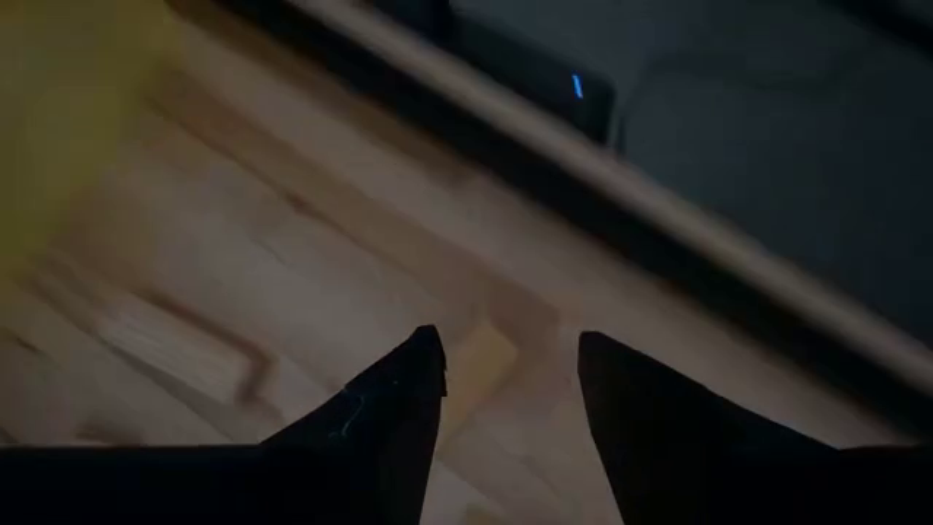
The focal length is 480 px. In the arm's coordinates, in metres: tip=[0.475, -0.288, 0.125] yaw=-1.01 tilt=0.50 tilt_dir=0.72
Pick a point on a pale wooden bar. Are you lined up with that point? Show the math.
Pale wooden bar: at (484, 371)
Where the gripper would land: (513, 336)
Error right in the picture ≈ -0.015 m
Error up in the picture ≈ -0.016 m
Picture right, in the arm's axes = (cos(yaw), sin(yaw)) = (cos(-1.01), sin(-1.01)) = (0.532, -0.847)
Picture up, in the arm's axes = (-sin(yaw), cos(yaw)) = (0.847, 0.532)
Move = error right × picture right + error up × picture up = -0.015 × (0.532, -0.847) + (-0.016) × (0.847, 0.532) = (-0.022, 0.004) m
New position = tip + move = (0.475, -0.288) + (-0.022, 0.004) = (0.453, -0.284) m
Distance to move = √((-0.022)² + 0.004²) = 0.022 m
Lined up (within 0.02 m)? 0.022 ≥ 0.02, so no
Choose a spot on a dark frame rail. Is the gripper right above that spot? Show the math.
Dark frame rail: at (613, 220)
Where the gripper would land: (513, 336)
Error right in the picture ≈ 0.051 m
Error up in the picture ≈ 0.058 m
Picture right, in the arm's axes = (cos(yaw), sin(yaw)) = (cos(-1.01), sin(-1.01)) = (0.532, -0.847)
Picture up, in the arm's axes = (-sin(yaw), cos(yaw)) = (0.847, 0.532)
Move = error right × picture right + error up × picture up = 0.051 × (0.532, -0.847) + 0.058 × (0.847, 0.532) = (0.076, -0.012) m
New position = tip + move = (0.475, -0.288) + (0.076, -0.012) = (0.551, -0.300) m
Distance to move = √(0.076² + (-0.012)²) = 0.077 m
Lined up (within 0.02 m)? 0.077 ≥ 0.02, so no
